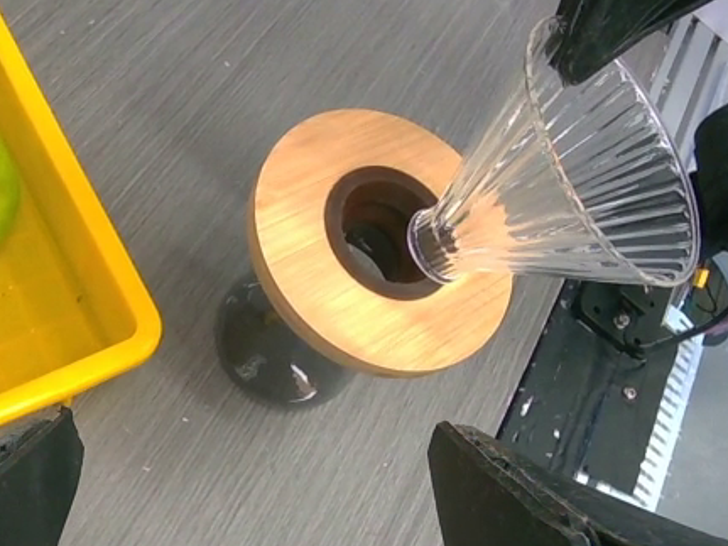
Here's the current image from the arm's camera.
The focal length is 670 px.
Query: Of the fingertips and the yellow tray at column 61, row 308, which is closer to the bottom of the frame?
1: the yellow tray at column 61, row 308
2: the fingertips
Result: 2
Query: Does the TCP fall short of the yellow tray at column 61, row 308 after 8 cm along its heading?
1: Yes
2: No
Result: 1
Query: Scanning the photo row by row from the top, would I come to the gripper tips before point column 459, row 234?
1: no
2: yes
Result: 1
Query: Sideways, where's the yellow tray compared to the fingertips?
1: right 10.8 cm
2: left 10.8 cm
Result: 2
